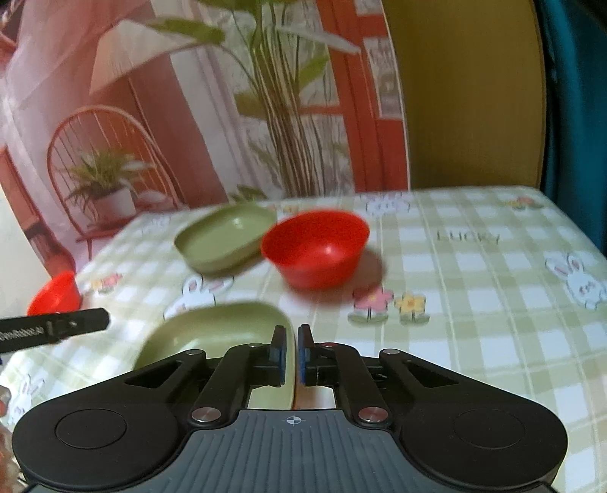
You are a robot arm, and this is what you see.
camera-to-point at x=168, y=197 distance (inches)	26
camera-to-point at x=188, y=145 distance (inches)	22
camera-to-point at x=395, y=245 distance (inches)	14
